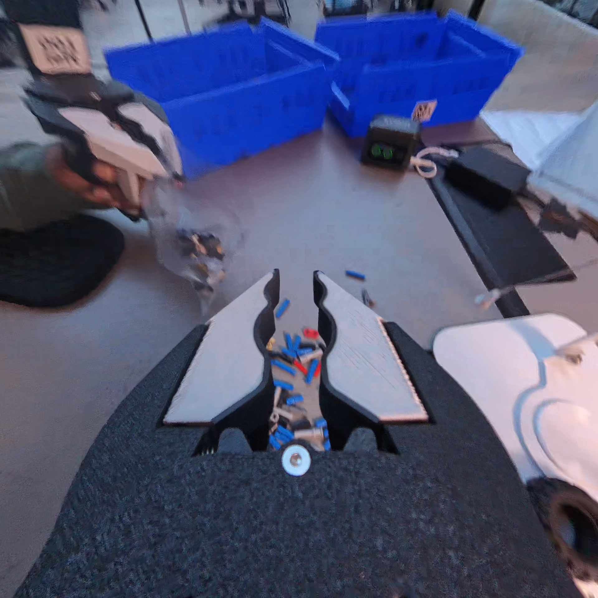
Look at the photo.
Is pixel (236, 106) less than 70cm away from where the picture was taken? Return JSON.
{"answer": true}

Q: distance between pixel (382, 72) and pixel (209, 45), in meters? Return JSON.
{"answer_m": 0.301}

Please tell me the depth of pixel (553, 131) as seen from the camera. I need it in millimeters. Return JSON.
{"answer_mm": 927}

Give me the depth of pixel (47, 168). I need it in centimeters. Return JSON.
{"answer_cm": 24.9}

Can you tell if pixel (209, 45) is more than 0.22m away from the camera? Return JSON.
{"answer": true}

